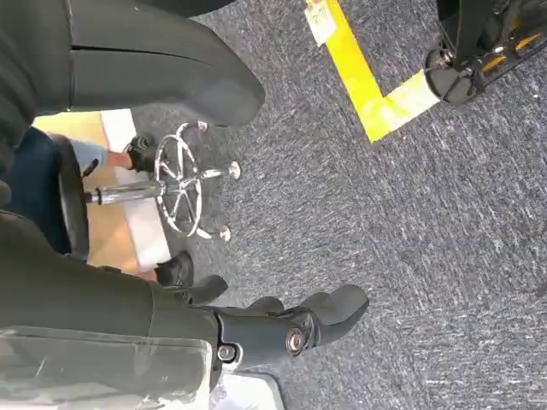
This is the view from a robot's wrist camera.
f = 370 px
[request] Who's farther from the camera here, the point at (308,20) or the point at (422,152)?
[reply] the point at (308,20)
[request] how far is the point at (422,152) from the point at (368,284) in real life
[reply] 28.5 centimetres
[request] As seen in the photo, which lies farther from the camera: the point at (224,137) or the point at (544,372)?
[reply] the point at (224,137)
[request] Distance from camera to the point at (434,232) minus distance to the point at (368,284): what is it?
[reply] -12.3 centimetres
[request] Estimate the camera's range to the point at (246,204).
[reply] 104.5 centimetres
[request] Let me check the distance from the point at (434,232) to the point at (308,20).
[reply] 49.5 centimetres
